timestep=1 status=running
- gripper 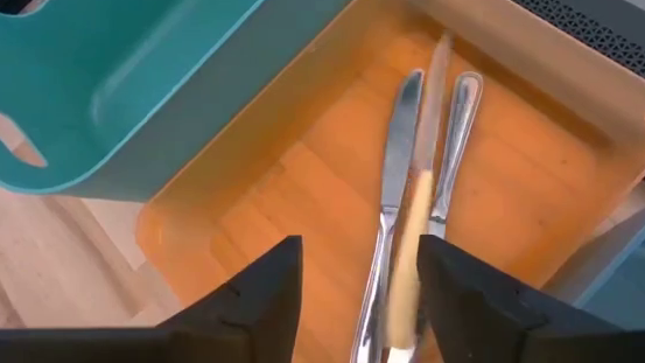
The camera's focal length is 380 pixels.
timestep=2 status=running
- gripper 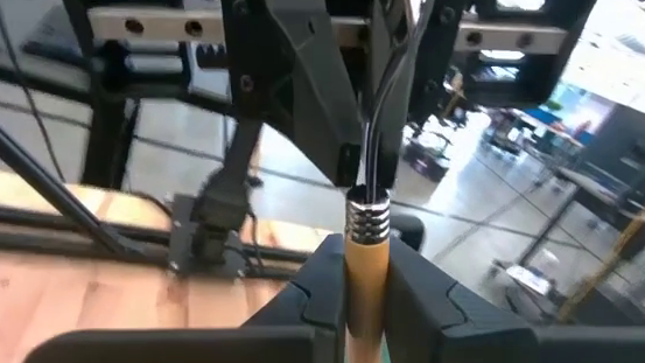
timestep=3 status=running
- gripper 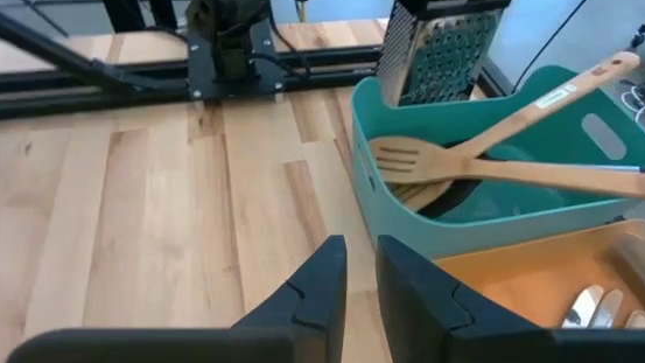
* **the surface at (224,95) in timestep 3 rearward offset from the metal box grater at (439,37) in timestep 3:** 5 inches.
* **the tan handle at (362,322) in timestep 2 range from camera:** 3 inches.
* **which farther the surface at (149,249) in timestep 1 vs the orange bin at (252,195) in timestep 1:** The orange bin at (252,195) in timestep 1.
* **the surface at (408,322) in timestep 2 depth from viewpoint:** 3 inches.
